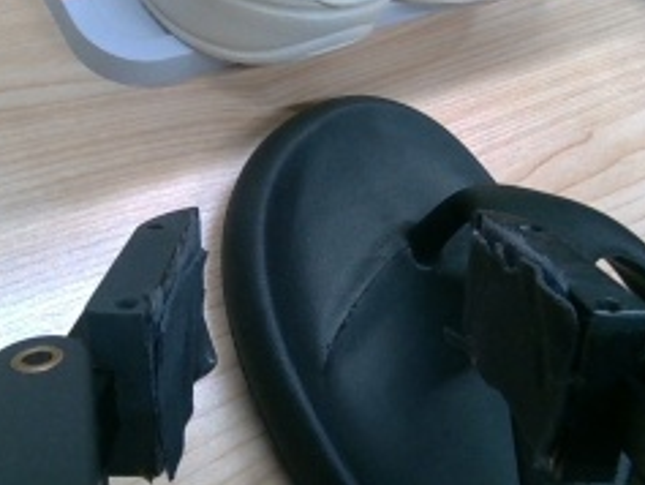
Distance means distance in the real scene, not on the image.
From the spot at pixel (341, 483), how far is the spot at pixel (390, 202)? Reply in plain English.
Going straight from the spot at pixel (341, 483) to the spot at pixel (390, 202) covers 8.6 cm.
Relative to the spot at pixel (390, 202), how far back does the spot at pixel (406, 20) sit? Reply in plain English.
From the viewpoint, the spot at pixel (406, 20) is farther than the spot at pixel (390, 202) by approximately 6.5 cm.
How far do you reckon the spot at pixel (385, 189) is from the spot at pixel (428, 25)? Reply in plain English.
A string stretched from the spot at pixel (385, 189) to the spot at pixel (428, 25) would measure 10.7 cm.
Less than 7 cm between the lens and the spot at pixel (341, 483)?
No.
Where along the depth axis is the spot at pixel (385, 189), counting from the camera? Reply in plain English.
The distance from the camera to the spot at pixel (385, 189) is 19.1 cm.
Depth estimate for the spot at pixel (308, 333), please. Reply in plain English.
The depth at the spot at pixel (308, 333) is 16.2 cm.
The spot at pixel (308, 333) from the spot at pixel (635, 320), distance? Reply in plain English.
The real-world distance between the spot at pixel (308, 333) and the spot at pixel (635, 320) is approximately 9.8 cm.
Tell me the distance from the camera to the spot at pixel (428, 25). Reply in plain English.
The camera is separated from the spot at pixel (428, 25) by 26.2 cm.
